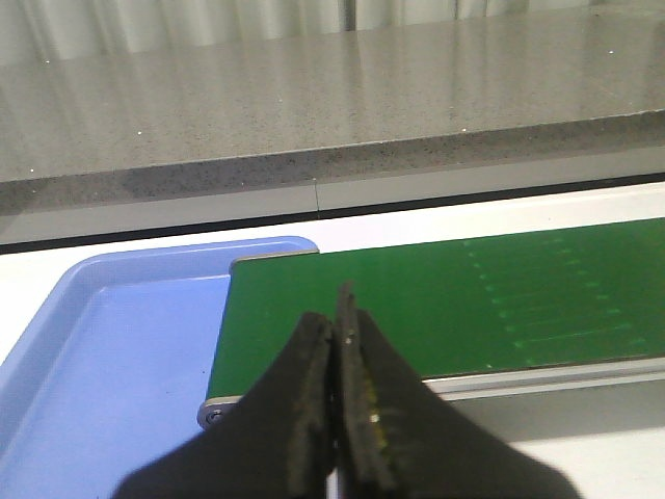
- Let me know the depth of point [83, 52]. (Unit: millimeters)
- 1066 millimeters
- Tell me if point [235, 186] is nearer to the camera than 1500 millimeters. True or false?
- true
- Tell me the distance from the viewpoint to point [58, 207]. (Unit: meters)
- 0.610 meters
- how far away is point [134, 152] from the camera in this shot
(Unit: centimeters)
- 62.4 centimeters
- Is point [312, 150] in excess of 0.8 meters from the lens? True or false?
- false
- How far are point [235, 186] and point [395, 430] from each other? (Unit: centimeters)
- 56.4 centimeters
